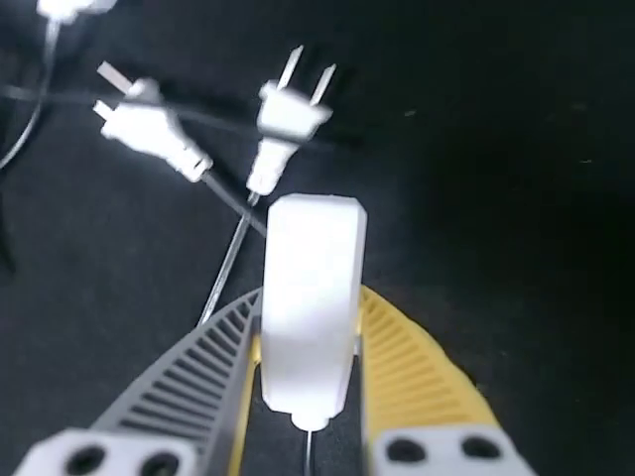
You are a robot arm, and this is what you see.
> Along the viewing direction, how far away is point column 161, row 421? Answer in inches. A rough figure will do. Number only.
3
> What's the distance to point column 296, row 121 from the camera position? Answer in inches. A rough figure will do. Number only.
6
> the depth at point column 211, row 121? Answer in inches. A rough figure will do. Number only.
7
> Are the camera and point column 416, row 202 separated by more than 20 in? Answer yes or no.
no
